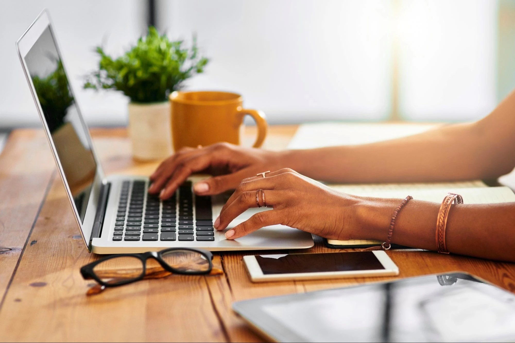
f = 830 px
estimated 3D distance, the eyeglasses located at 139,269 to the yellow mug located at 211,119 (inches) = 14.3
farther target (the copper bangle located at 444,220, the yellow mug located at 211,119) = yellow mug
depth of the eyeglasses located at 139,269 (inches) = 29.9
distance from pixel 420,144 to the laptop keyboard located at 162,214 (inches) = 13.8
